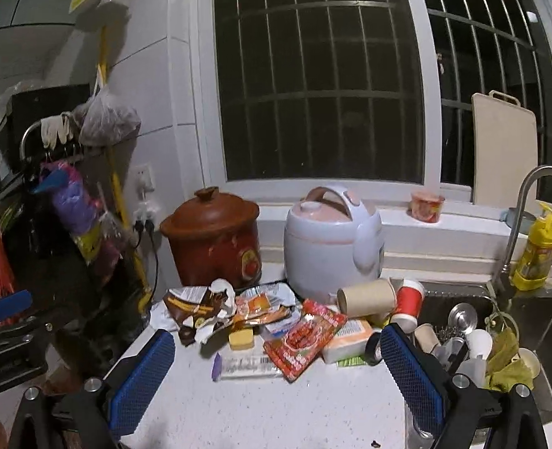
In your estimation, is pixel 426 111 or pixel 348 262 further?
pixel 426 111

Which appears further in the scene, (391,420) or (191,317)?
(191,317)

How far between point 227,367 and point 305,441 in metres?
0.17

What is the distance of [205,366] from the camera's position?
0.38 meters

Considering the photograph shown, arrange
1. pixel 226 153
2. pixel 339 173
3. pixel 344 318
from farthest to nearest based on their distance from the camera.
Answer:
pixel 339 173 > pixel 226 153 > pixel 344 318

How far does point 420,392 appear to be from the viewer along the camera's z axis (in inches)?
2.46

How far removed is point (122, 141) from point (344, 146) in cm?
75.6

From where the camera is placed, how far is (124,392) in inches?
2.33

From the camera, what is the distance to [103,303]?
73.7cm

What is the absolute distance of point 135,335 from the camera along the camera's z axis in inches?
37.43

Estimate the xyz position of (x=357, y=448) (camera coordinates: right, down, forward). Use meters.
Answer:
(0.107, 0.281, 0.221)

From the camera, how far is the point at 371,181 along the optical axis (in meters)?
0.69

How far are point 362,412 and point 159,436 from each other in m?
0.30

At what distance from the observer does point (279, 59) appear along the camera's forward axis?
78.9cm

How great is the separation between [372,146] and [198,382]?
0.85 metres

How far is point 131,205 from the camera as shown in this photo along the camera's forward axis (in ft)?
2.60

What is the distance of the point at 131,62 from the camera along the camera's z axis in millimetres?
603

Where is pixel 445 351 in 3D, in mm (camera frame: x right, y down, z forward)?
(280, 196, 312)

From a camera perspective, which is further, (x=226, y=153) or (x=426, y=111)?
(x=226, y=153)

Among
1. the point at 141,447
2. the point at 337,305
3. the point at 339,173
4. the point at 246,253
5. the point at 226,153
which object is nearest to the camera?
the point at 141,447

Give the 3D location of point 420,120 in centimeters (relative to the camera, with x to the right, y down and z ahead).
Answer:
(40.8, -31.2, 61.1)

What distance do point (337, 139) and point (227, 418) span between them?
2.792 feet

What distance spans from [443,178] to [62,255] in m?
1.19
